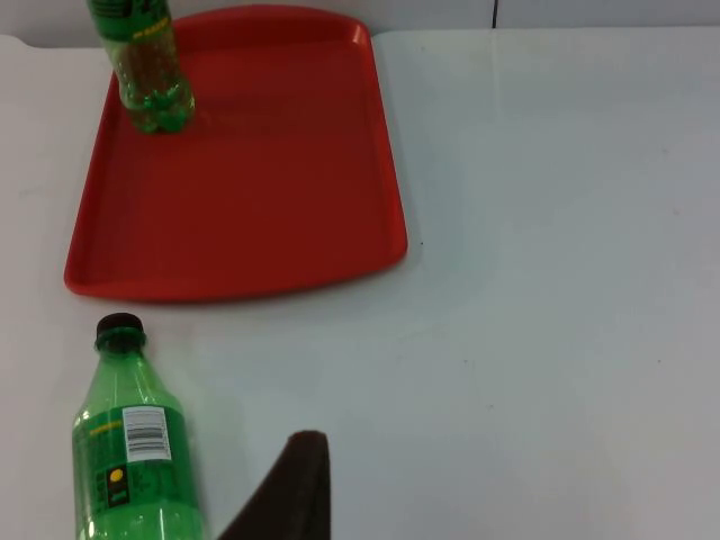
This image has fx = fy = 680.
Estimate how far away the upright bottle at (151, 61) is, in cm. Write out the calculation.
Actual span: about 5.4 cm
Opposite edges: (115, 71), (177, 54)
Span in pixels = sqrt((177 - 115)^2 + (71 - 54)^2) = 64 px
Depth = focal length * actual span / span in pixels = 680 * 5.4 / 64 = 57.4 cm
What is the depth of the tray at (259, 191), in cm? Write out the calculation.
Actual span: about 26.1 cm
Opposite edges: (87, 177), (387, 130)
Span in pixels = sqrt((387 - 87)^2 + (177 - 130)^2) = 304 px
Depth = focal length * actual span / span in pixels = 680 * 26.1 / 304 = 58.4 cm
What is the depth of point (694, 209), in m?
0.542
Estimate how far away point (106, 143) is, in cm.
62.3
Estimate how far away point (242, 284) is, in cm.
50.0
